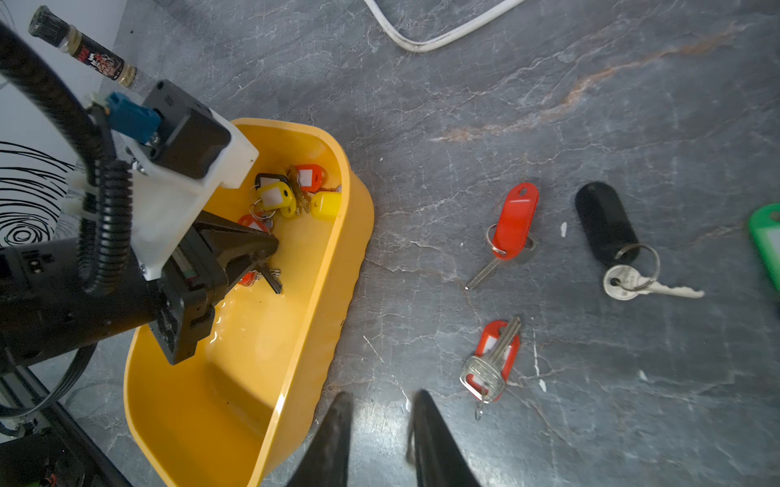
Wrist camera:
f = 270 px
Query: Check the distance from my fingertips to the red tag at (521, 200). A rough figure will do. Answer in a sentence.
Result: The gap from the gripper tips to the red tag at (521, 200) is around 14 cm.
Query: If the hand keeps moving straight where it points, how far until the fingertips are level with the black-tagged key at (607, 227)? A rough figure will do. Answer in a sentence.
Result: Looking down the gripper's axis, the fingertips are behind the black-tagged key at (607, 227) by 8 cm.
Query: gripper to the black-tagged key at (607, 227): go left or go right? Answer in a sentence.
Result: The black-tagged key at (607, 227) is positioned to the gripper's right.
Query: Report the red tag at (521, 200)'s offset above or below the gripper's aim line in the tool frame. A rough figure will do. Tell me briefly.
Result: The gripper should go 3 cm up.
